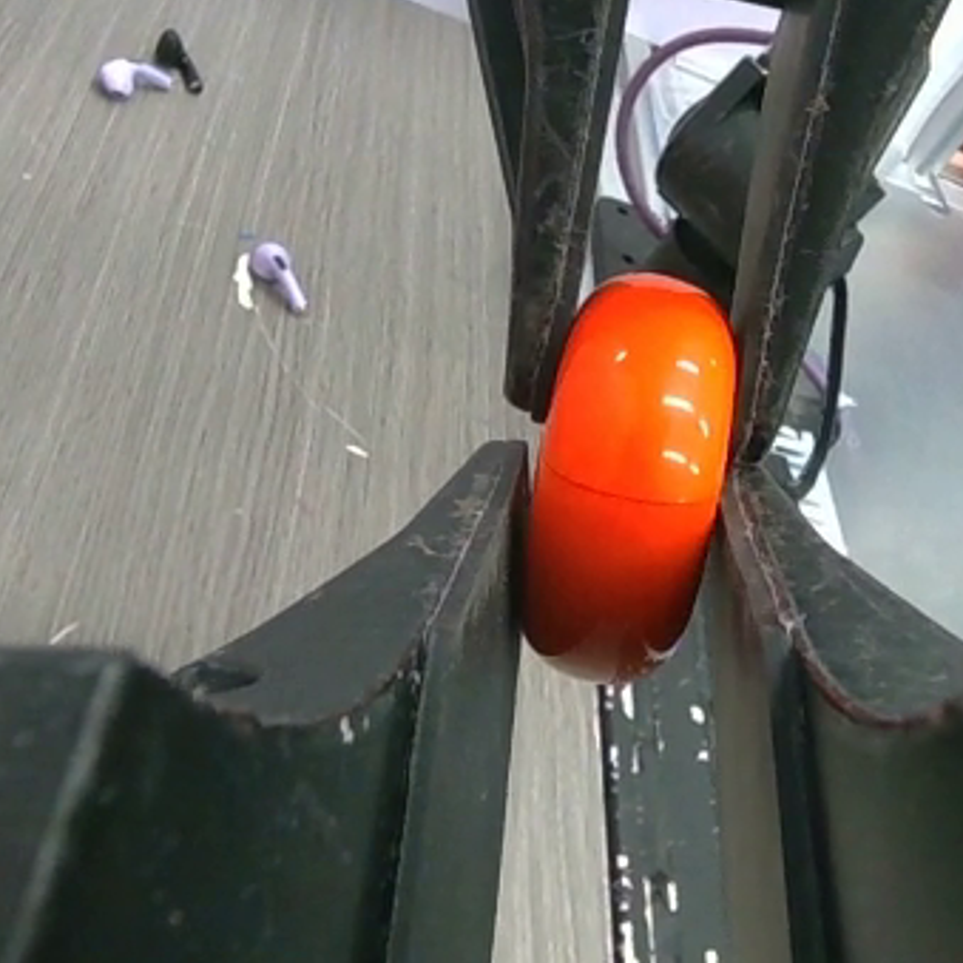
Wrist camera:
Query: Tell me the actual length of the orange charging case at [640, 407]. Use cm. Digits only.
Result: 4.6
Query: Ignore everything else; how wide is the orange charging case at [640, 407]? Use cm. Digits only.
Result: 1.9
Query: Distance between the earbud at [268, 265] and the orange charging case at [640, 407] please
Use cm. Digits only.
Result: 37.3
